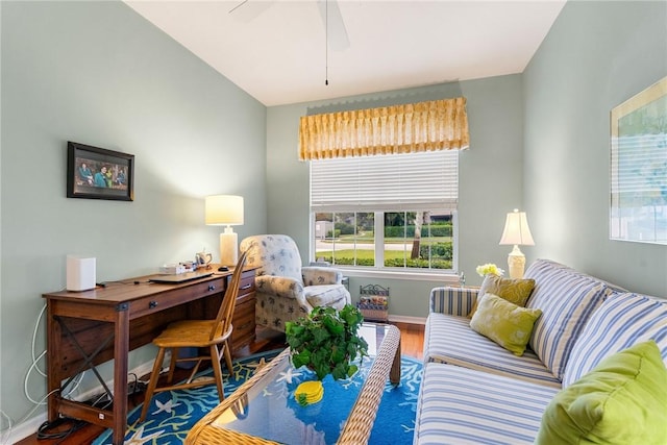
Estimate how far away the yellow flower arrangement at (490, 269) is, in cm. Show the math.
Opposite edges: (475, 270), (503, 270)
True span ≈ 23.2 cm
Span in the image = 503 - 475 = 28 px
Focal length ≈ 310 px
Distance from the camera = focal length * true span / span in the image = 310 * 23.2 / 28 = 256.9 cm
